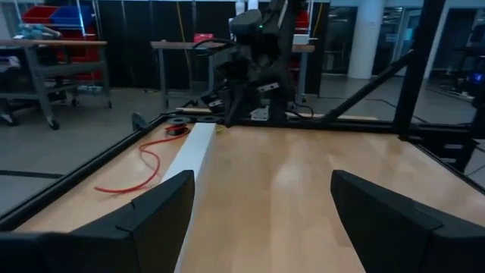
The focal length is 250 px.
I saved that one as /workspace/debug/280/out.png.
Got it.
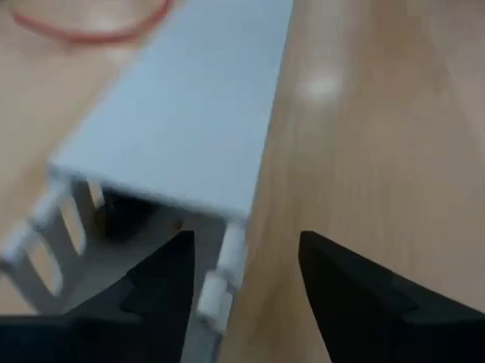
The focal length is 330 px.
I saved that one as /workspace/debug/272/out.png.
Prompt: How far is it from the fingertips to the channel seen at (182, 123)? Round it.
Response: 5 centimetres

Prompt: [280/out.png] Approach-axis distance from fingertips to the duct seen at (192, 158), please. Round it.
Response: 29 centimetres

